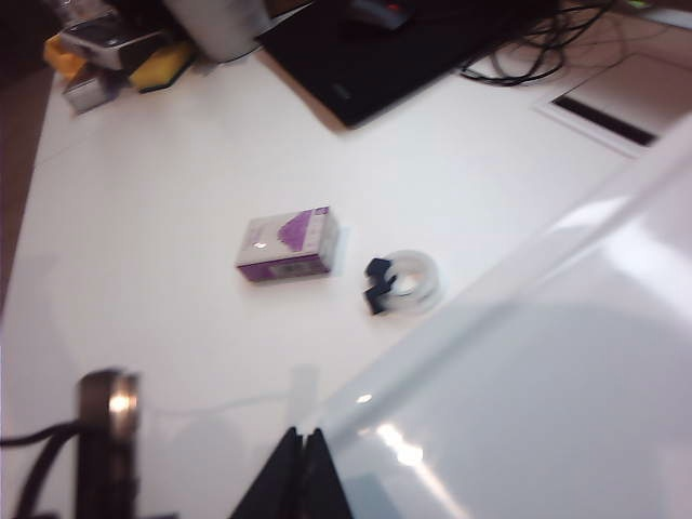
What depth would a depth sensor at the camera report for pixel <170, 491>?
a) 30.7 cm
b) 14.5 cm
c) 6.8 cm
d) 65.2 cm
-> a
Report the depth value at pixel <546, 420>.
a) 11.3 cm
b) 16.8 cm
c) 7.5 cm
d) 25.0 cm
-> d
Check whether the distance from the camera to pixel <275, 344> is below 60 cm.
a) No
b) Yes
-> b
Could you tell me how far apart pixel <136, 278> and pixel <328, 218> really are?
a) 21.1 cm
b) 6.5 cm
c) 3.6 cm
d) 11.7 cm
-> a
